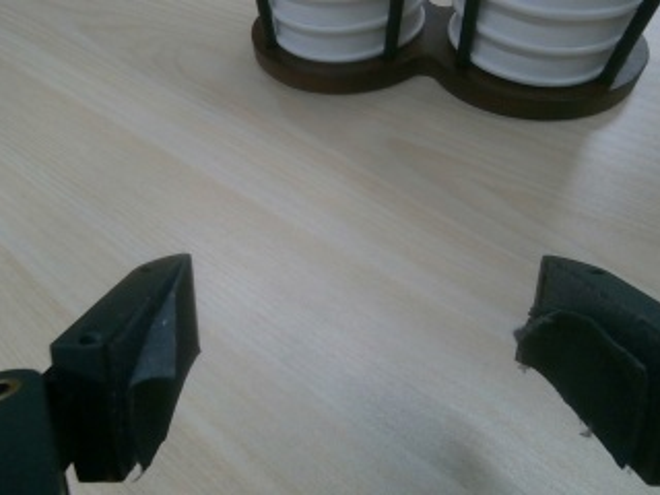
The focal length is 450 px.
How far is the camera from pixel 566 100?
0.668 ft

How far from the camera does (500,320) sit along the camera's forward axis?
0.153 m

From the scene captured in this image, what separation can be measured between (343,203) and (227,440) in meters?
0.102

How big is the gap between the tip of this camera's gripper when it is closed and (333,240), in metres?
0.068

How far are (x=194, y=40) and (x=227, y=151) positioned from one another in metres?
0.117

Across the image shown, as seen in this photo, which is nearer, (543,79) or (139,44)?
(543,79)

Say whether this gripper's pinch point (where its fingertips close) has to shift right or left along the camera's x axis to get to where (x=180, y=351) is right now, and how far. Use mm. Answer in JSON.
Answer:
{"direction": "left", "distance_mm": 35}

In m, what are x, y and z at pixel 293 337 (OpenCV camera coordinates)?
(-0.013, 0.031, 0.156)

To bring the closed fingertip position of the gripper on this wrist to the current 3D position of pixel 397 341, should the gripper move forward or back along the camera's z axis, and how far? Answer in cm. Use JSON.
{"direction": "forward", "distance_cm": 3.9}

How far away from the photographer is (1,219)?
0.203 metres

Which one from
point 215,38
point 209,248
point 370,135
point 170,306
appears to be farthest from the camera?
point 215,38

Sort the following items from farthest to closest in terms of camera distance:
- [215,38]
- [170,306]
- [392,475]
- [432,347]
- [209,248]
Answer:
[215,38] > [209,248] > [432,347] > [392,475] > [170,306]

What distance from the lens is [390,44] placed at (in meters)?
0.222

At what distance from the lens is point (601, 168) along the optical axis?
190mm

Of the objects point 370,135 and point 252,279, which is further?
point 370,135

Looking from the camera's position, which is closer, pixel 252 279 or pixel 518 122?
pixel 252 279

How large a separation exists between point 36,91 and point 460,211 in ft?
0.847

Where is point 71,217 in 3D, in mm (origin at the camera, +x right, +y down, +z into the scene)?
(-117, -14, 200)

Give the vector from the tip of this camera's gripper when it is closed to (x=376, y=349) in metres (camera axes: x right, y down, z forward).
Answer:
(0.009, 0.028, 0.038)

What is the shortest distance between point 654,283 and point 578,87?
0.100 m

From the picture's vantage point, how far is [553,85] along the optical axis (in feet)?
0.678

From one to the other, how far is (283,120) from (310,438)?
15.5cm

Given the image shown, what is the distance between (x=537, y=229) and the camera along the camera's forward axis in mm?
174

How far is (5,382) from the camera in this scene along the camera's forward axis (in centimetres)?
6.1

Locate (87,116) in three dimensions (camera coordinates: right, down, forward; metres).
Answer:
(-0.135, -0.073, 0.246)

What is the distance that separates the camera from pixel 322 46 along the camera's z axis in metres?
0.225
